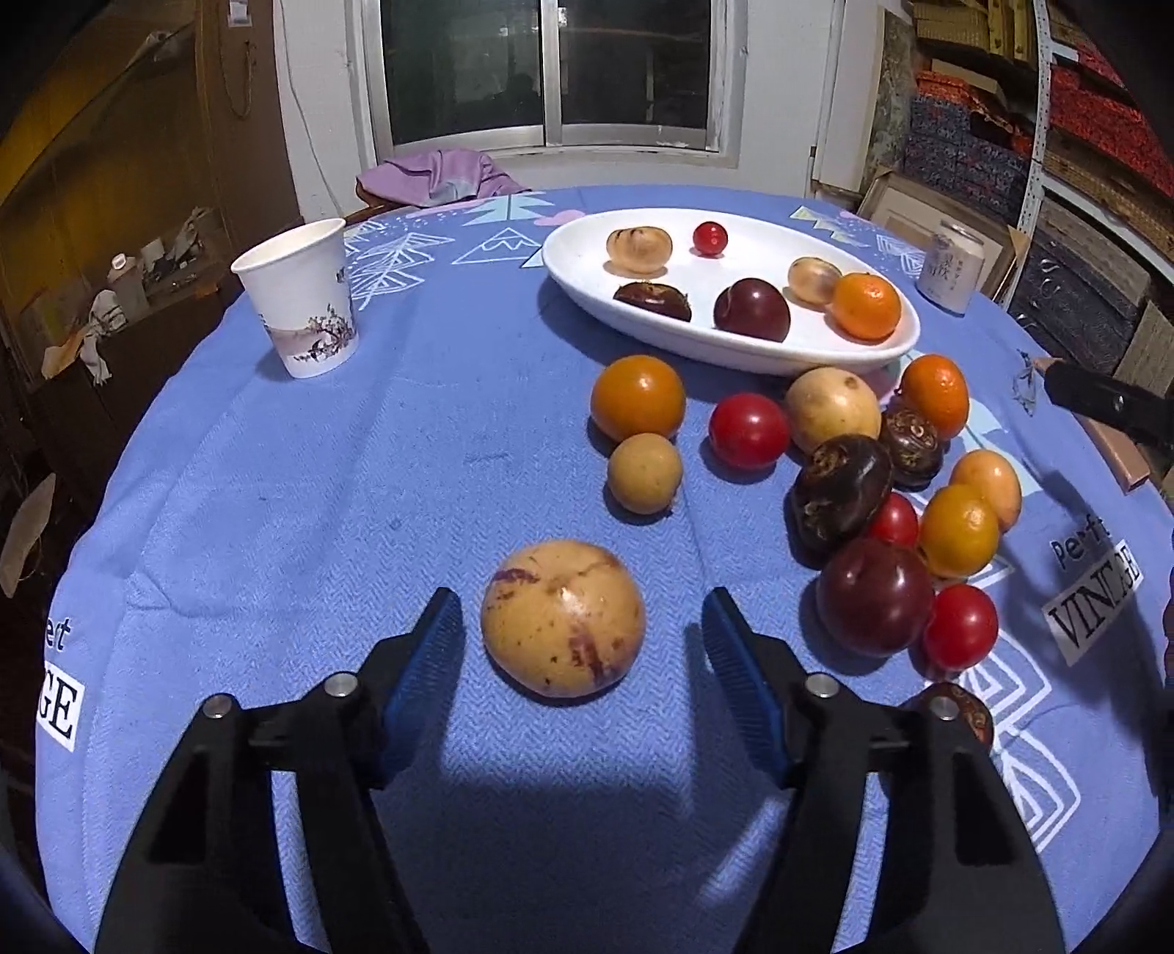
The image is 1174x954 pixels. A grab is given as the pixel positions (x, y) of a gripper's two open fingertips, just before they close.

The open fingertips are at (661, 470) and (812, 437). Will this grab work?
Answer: No

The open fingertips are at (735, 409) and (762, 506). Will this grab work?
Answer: Yes

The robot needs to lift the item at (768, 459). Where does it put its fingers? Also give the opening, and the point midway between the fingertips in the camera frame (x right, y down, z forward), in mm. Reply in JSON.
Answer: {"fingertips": [[660, 440], [807, 440]], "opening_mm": 68, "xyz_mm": [67, -19, 181]}

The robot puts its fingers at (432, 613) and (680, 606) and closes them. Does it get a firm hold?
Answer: Yes

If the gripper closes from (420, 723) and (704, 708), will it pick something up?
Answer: No

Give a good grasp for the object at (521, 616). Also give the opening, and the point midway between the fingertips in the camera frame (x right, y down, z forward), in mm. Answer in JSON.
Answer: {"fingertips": [[450, 646], [663, 625]], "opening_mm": 62, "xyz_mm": [-7, 44, 123]}

